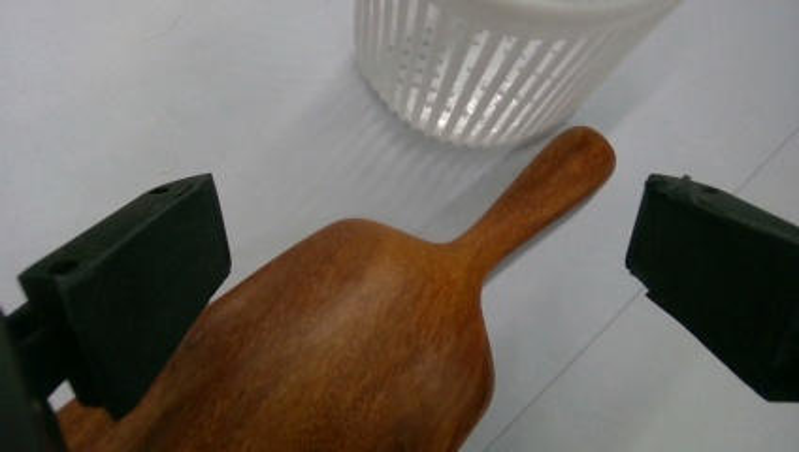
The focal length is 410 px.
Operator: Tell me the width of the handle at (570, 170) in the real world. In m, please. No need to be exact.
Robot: 0.02 m
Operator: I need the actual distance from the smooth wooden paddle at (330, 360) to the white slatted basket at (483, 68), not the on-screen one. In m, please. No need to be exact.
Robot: 0.10 m
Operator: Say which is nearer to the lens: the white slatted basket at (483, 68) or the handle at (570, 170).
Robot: the white slatted basket
